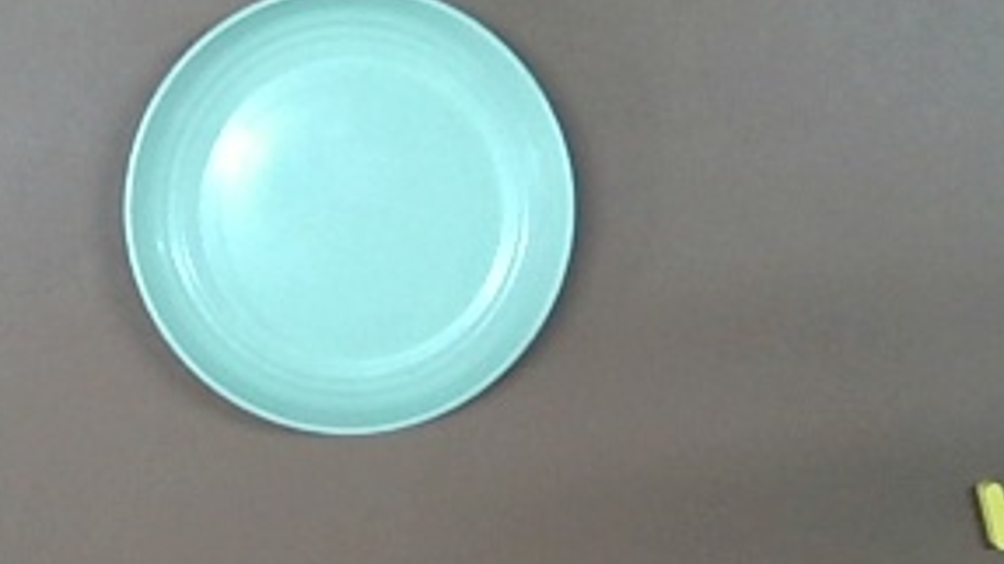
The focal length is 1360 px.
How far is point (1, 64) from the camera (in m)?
0.623
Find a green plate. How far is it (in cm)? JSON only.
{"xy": [351, 204], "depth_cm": 62.4}
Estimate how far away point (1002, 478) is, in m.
0.641
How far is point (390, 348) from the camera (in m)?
0.631
